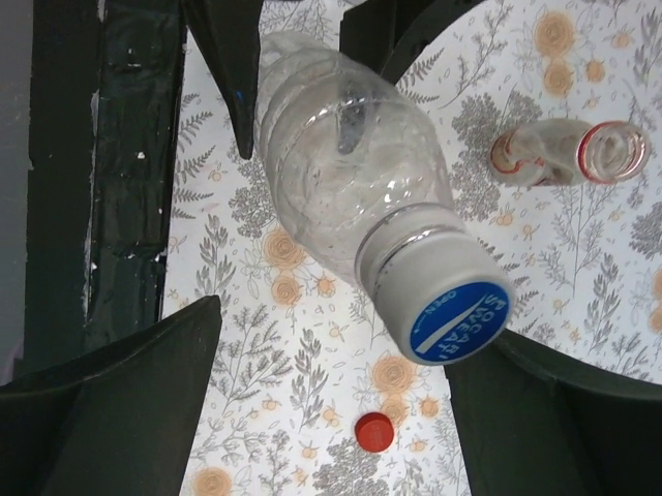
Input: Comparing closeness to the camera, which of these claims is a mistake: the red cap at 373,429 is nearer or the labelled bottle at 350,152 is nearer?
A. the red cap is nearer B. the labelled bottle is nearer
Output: A
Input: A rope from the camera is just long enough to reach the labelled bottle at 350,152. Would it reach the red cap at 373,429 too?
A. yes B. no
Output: B
